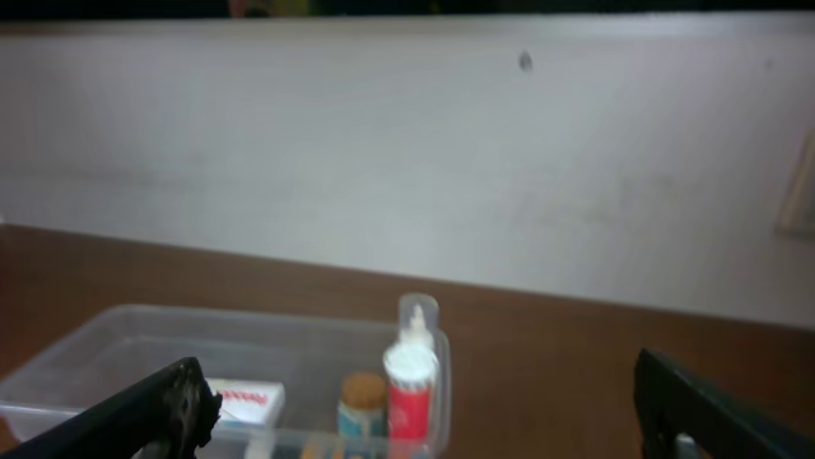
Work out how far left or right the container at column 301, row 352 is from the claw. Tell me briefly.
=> Maybe 3.8 inches left.
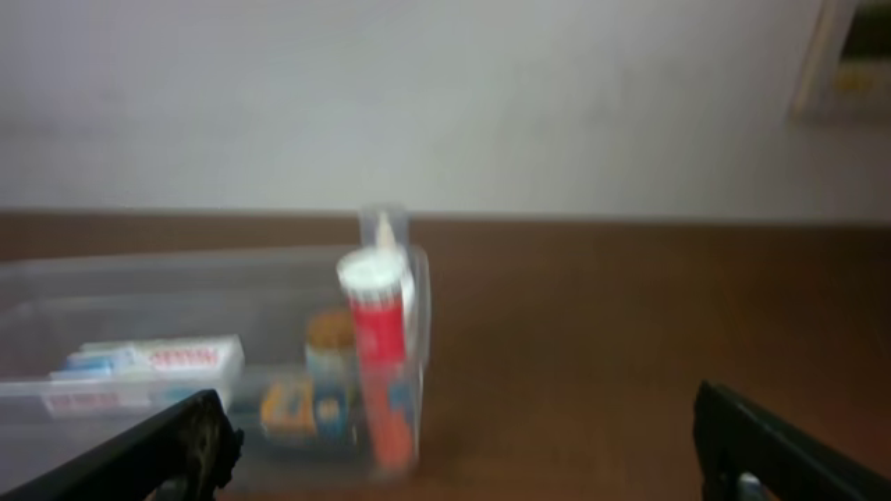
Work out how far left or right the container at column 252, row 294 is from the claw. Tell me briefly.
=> Maybe 5.7 inches left.
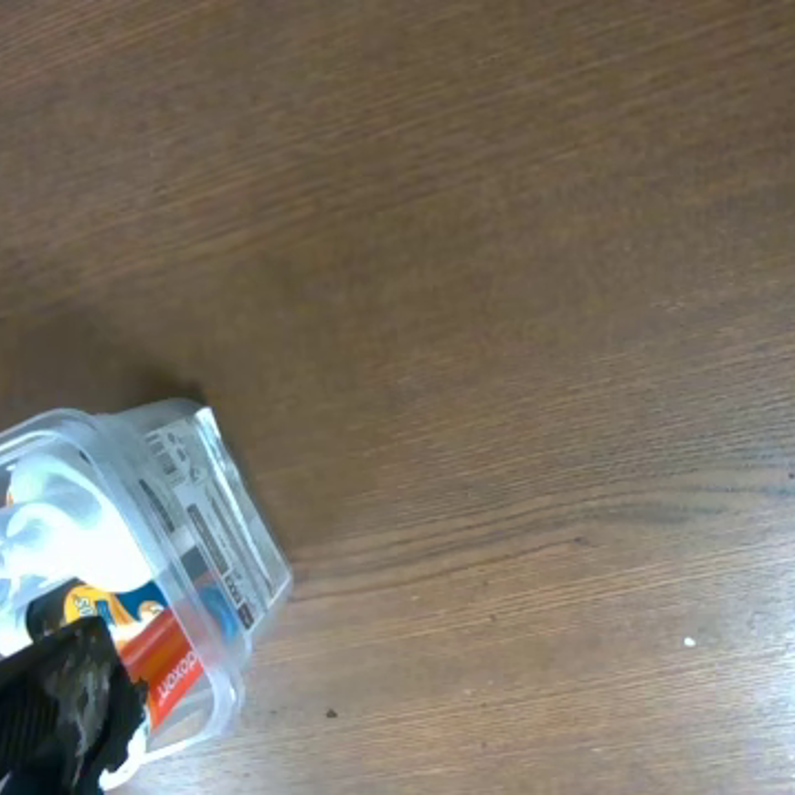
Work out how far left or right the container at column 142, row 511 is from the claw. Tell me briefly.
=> Maybe 4.5 inches left.
